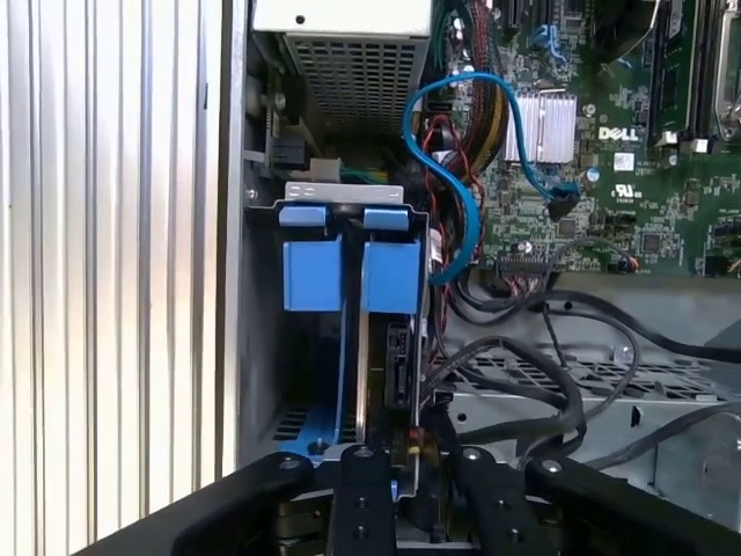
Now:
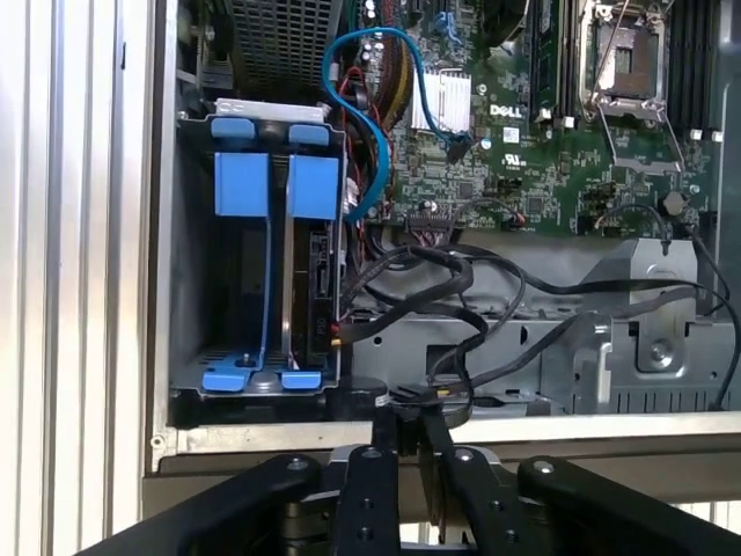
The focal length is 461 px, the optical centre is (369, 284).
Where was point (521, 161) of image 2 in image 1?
[636, 192]
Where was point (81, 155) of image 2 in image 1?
[166, 200]
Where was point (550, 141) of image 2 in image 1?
[674, 168]
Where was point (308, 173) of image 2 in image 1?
[385, 263]
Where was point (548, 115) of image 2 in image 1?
[673, 139]
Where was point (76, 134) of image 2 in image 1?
[161, 179]
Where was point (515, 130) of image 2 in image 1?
[629, 155]
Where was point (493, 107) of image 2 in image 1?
[603, 130]
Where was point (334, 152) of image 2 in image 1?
[415, 235]
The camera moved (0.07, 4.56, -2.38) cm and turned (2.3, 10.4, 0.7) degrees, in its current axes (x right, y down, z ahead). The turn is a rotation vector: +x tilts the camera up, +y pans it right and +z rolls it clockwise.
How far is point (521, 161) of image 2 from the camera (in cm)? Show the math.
In image 1: (636, 192)
Lens distortion: small
Corrected for the turn = (636, 192) rotated by (-2.3, -10.4, -0.7) degrees = (532, 215)
Disparity in y = 215 - 161 = 54 px
Pixels from centre = 215 - 284 = -69 px
Depth = (focal length * move down - pixels from centre * move ahead) / disparity = (461 * 4.56 - (-69) * (-2.38)) / 54 = (2102.16 - 164.22) / 54 = 1937.94 / 54 = 35.9 cm
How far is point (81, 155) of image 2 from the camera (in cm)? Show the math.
In image 1: (166, 200)
Lens distortion: small
Corrected for the turn = (166, 200) rotated by (-2.3, -10.4, -0.7) degrees = (57, 214)
Disparity in y = 214 - 155 = 59 px
Pixels from centre = 214 - 284 = -70 px
Depth = (focal length * move down - pixels from centre * move ahead) / disparity = (461 * 4.56 - (-70) * (-2.38)) / 59 = (2102.16 - 166.6) / 59 = 1935.56 / 59 = 32.8 cm
